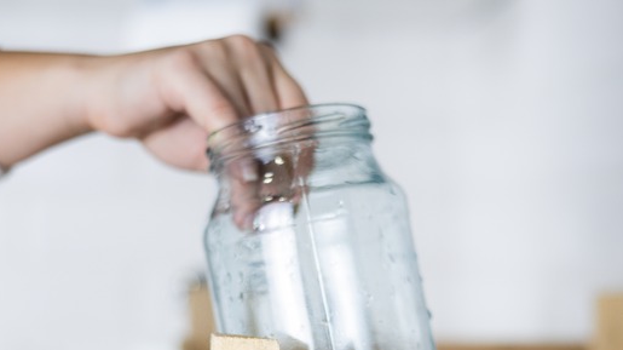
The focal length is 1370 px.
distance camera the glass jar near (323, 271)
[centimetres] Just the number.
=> 64.9
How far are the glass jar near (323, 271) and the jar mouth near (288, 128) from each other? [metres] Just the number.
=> 0.074
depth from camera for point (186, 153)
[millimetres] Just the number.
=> 801
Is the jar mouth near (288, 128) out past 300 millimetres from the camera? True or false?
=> True
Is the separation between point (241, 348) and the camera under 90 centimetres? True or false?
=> True
